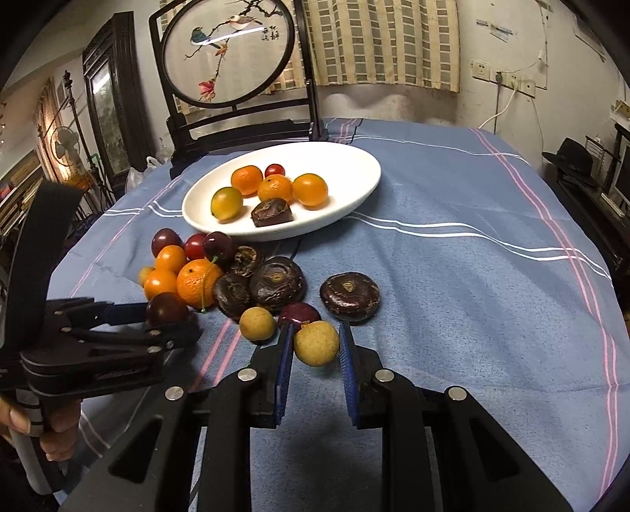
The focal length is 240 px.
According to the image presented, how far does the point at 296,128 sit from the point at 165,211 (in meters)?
0.293

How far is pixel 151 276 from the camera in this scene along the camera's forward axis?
0.616 feet

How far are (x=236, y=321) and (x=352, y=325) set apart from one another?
0.091 meters

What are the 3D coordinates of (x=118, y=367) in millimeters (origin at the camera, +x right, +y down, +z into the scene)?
(-98, 49, 83)

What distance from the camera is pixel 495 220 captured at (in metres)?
0.226

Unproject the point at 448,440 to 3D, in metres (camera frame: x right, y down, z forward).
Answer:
(0.039, 0.051, 0.050)

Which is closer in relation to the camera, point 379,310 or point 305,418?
point 305,418

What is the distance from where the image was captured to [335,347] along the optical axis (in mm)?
116

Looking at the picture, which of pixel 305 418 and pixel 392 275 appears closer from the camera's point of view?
pixel 305 418

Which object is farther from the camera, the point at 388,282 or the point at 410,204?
the point at 410,204

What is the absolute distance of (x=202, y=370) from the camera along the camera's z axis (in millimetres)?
153

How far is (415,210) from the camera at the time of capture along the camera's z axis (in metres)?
0.252

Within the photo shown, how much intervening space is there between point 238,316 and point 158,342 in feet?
0.212

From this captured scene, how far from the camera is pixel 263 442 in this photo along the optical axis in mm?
115

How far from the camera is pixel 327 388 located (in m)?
0.137

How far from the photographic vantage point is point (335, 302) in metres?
0.163

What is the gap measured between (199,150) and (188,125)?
7.2 centimetres
